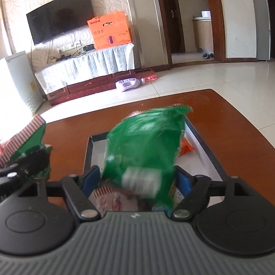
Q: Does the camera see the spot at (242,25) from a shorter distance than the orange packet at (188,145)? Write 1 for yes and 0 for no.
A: 0
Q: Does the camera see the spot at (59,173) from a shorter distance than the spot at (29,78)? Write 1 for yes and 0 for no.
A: 1
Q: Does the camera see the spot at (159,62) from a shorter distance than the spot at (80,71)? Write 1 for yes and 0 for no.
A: 0
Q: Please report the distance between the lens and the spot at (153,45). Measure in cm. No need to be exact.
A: 189
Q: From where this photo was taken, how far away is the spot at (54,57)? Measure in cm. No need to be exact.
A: 185
